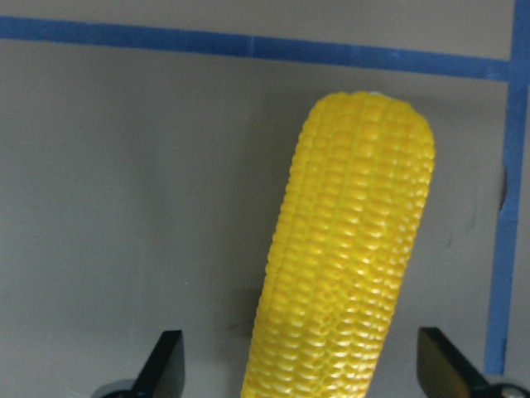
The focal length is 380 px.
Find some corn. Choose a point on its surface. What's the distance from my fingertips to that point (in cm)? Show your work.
Where the fingertips would meet: at (296, 338), depth ≈ 16.0 cm
Corn: at (348, 249), depth ≈ 12.4 cm
Forward = object depth - fingertip depth = 12.4 - 16.0 = -3.6 cm
Right of the fingertips ≈ 1.4 cm
Down from the fingertips ≈ -4.2 cm
Distance = sqrt(forward^2 + right^2 + down^2) = sqrt((-3.6)^2 + 1.4^2 + (-4.2)^2) = 5.7 cm
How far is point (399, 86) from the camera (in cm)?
17.0
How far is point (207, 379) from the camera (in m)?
0.17
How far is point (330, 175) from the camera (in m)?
0.13
